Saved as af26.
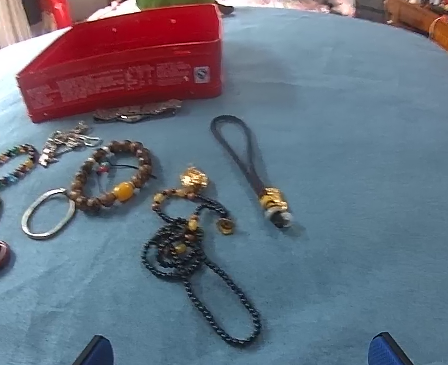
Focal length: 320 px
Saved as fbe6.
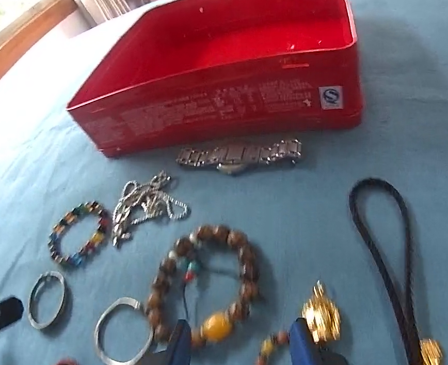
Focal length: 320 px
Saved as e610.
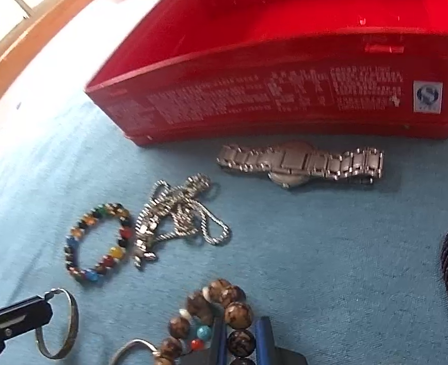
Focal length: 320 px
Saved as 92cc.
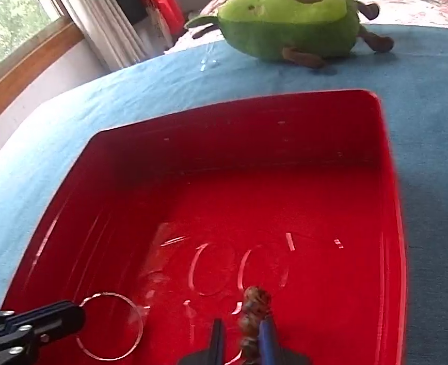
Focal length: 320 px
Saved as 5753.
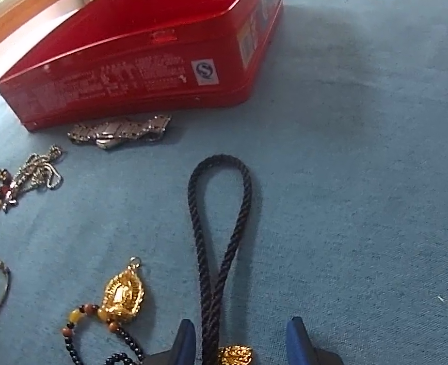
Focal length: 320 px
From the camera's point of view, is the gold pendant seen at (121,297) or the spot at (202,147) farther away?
The spot at (202,147).
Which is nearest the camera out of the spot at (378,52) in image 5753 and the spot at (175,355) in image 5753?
The spot at (175,355) in image 5753.
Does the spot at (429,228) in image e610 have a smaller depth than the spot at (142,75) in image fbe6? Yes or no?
Yes.
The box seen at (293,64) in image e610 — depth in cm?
14.8cm.
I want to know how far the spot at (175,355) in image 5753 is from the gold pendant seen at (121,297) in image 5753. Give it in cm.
6.1cm.
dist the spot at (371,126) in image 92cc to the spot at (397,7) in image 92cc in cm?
162.0cm.
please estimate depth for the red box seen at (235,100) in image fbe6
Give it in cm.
22.6cm.
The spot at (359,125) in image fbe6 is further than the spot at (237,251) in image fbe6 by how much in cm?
3.2cm.
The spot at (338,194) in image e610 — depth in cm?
15.6cm.
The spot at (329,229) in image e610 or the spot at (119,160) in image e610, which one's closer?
The spot at (329,229) in image e610.
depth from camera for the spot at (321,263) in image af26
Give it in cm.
19.7cm.
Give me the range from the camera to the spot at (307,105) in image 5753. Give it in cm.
20.5cm.
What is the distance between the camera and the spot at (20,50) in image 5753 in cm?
65.1cm.
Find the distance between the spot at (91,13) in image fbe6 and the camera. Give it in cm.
172.3cm.
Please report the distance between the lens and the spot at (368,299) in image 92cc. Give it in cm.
16.5cm.
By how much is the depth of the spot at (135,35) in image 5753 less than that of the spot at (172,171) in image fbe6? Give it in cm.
6.7cm.
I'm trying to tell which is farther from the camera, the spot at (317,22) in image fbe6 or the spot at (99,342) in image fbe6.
The spot at (317,22) in image fbe6.
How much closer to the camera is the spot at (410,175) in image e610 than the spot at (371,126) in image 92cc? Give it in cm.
5.9cm.
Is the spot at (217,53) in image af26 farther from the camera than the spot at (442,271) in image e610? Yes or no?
Yes.
